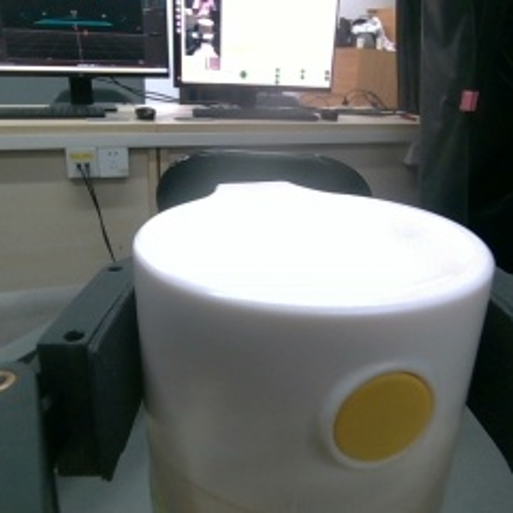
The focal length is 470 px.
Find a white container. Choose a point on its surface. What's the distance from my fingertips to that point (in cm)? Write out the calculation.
Where the fingertips would meet: at (292, 284), depth: about 11.2 cm
White container: at (315, 291), depth: about 5.8 cm
Ahead = object depth - fingertip depth = 5.8 - 11.2 = -5.4 cm
Right of the fingertips: about -0.2 cm
Down from the fingertips: about -0.2 cm
Straight-line distance = sqrt(ahead^2 + right^2 + down^2) = sqrt((-5.4)^2 + (-0.2)^2 + (-0.2)^2) = 5.4 cm
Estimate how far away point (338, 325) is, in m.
0.06
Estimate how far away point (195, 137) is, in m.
1.41
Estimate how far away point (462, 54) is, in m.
1.23
